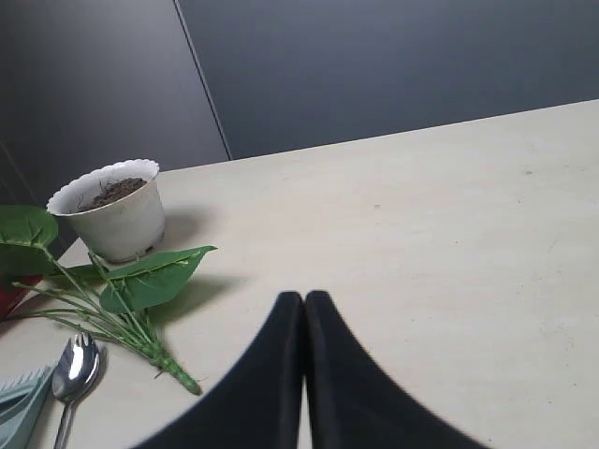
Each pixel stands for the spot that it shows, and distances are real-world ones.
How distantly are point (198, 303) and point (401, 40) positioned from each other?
70.7 cm

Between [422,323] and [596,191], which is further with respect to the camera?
[596,191]

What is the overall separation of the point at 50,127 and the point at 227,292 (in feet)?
3.121

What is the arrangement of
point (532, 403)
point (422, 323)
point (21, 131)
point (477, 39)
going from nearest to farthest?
point (532, 403)
point (422, 323)
point (477, 39)
point (21, 131)

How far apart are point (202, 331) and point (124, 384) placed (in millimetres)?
76

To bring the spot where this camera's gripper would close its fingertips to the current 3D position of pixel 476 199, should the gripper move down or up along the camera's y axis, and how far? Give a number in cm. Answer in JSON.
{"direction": "up", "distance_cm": 3.6}

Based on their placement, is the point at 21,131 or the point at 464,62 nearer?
the point at 464,62

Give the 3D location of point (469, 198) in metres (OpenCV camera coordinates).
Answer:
(0.191, -0.006, 0.514)

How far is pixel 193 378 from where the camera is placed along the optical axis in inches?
14.88

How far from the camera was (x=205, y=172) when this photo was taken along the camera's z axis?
757mm

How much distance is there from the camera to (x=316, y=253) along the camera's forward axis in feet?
1.612

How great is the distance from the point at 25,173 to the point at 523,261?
4.271ft

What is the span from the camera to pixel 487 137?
0.632 m

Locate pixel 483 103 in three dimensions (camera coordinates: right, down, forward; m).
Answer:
(0.393, -0.213, 0.983)

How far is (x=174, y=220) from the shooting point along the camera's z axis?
2.093 feet

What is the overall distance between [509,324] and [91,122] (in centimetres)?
106.1

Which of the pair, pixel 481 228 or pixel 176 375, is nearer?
pixel 176 375

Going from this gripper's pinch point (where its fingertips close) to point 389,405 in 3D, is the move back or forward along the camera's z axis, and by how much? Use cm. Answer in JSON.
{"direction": "back", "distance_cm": 5.1}

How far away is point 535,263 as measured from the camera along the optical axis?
40.5cm

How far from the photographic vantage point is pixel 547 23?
0.886 meters

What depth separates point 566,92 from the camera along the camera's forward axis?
3.089 feet

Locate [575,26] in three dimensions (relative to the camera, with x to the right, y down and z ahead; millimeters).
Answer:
(526, -336, 882)

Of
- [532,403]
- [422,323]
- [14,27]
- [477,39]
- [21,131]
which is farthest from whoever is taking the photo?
[21,131]

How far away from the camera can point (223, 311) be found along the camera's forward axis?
1.455 ft

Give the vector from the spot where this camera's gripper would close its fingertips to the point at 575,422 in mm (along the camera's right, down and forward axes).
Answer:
(166, 100, 160)

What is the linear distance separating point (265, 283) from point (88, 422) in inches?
7.41

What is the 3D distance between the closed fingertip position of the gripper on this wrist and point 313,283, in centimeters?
33.1
